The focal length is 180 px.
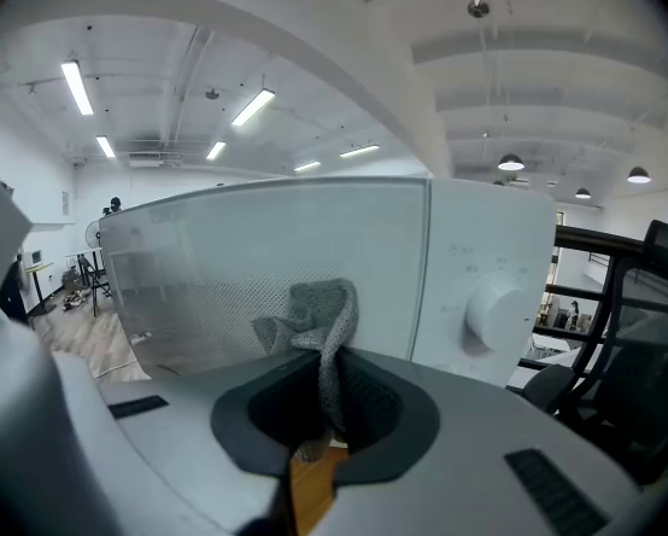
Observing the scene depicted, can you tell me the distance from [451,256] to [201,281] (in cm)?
16.5

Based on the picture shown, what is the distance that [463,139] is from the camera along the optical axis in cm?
364.0

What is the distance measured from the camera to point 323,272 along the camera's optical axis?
0.11 meters

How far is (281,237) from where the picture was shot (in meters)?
0.11

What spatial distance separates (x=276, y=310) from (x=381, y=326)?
6.6cm

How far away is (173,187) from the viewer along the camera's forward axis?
148.59 inches

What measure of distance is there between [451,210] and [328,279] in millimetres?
79

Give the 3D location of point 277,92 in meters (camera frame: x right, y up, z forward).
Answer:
(-1.126, 3.444, 2.590)

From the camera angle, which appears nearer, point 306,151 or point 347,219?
point 347,219

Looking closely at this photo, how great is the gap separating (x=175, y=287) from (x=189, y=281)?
0.02 metres

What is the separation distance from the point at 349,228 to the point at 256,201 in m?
0.06

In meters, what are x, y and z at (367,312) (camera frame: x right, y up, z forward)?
(0.019, -0.026, 0.104)

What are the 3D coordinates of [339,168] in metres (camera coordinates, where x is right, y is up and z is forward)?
(0.183, 3.376, 5.643)

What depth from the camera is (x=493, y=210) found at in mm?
79

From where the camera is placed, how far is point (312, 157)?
5531 mm

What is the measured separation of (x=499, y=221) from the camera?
3.12 inches

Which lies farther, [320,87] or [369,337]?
[320,87]

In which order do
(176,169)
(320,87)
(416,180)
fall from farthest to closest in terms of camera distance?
1. (176,169)
2. (320,87)
3. (416,180)

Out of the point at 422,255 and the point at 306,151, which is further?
the point at 306,151

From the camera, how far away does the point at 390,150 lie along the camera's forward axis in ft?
15.97

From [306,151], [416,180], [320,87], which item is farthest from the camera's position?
[306,151]

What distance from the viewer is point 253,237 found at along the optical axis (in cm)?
10.8
